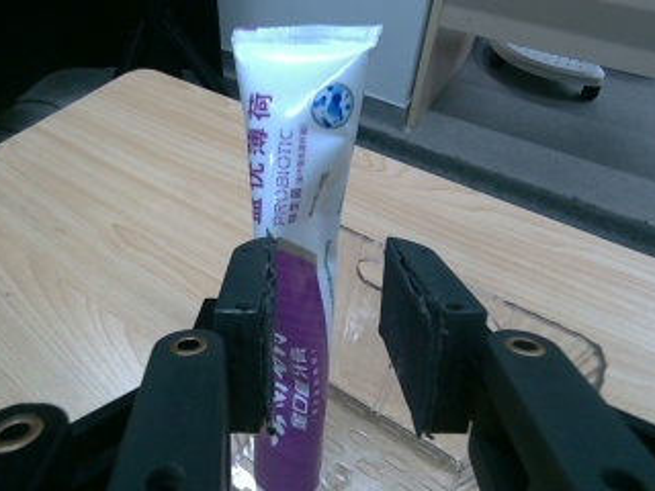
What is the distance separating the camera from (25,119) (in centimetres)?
136.9

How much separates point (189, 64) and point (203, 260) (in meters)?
1.186

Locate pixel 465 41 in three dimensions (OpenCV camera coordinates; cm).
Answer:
(48.1, -71.4, 159.6)

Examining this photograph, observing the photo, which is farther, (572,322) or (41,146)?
(41,146)

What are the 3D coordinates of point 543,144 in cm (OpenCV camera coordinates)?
(65.2, -30.8, 140.1)

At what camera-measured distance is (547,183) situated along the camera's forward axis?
4.219 ft

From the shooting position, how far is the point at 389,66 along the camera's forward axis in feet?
4.311

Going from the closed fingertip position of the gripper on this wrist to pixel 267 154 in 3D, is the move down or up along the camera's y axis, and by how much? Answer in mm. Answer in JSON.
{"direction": "up", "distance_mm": 34}

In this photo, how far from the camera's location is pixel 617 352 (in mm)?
275

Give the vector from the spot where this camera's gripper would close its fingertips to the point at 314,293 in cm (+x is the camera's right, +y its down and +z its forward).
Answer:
(-0.5, 1.0, 4.1)

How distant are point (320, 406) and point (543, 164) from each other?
1.355 m

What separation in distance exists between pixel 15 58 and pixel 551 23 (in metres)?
1.458

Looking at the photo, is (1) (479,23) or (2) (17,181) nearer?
(2) (17,181)

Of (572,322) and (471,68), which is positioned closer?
(572,322)

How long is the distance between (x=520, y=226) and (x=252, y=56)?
0.269 metres

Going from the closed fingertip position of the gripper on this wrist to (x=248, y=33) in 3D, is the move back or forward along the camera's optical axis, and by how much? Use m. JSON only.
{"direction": "forward", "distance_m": 0.022}

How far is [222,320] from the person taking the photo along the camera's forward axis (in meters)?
0.073

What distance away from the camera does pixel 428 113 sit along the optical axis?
1481 mm

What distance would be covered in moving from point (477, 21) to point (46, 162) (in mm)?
1125

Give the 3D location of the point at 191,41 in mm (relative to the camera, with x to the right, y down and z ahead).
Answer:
(-400, -599, 1274)

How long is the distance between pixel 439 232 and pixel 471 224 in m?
0.027

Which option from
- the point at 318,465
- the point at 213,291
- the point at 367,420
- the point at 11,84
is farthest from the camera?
the point at 11,84

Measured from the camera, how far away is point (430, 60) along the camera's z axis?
1.276m

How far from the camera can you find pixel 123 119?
0.399 meters

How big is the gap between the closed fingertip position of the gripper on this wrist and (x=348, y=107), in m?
0.050

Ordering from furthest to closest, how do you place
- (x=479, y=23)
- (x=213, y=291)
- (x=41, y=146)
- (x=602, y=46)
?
1. (x=479, y=23)
2. (x=602, y=46)
3. (x=41, y=146)
4. (x=213, y=291)

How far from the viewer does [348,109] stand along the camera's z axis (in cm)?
13.0
